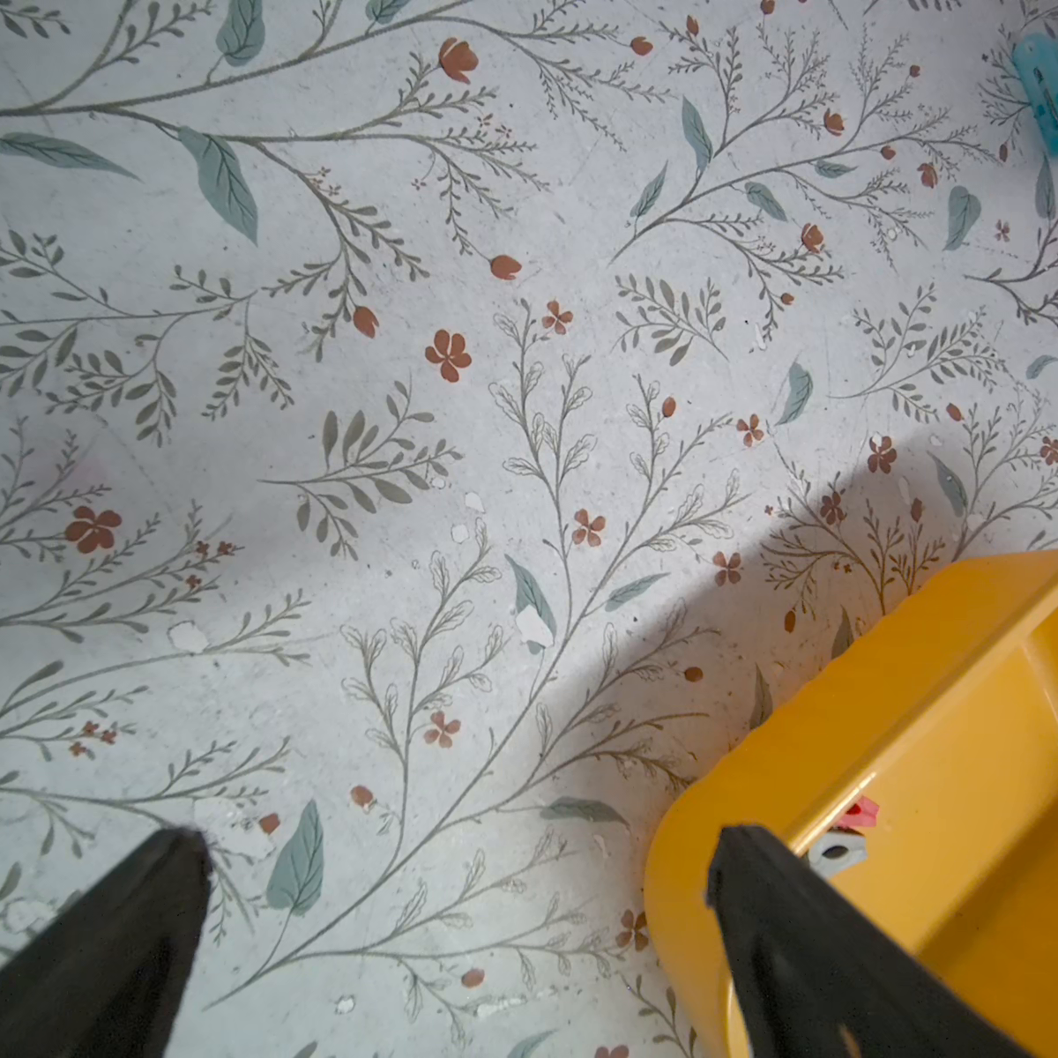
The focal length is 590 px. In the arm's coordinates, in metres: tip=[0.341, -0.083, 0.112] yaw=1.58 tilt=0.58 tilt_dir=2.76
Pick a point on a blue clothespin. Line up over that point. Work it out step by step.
Blue clothespin: at (1048, 60)
Where the gripper would land: (408, 696)
Gap right in the picture ≈ 0.329 m
Gap up in the picture ≈ 0.285 m
Picture right, in the arm's axes = (cos(yaw), sin(yaw)) = (cos(1.58), sin(1.58)) = (-0.009, 1.000)
Picture up, in the arm's axes = (-sin(yaw), cos(yaw)) = (-1.000, -0.009)
Move = gap right · picture right + gap up · picture up = 0.329 · (-0.009, 1.000) + 0.285 · (-1.000, -0.009) = (-0.288, 0.326) m
Target = tip + move = (0.341, -0.083) + (-0.288, 0.326) = (0.053, 0.243) m
Distance to move = √((-0.288)² + 0.326²) = 0.435 m
Lined up before the move (within 0.02 m)? 0.435 ≥ 0.02, so no
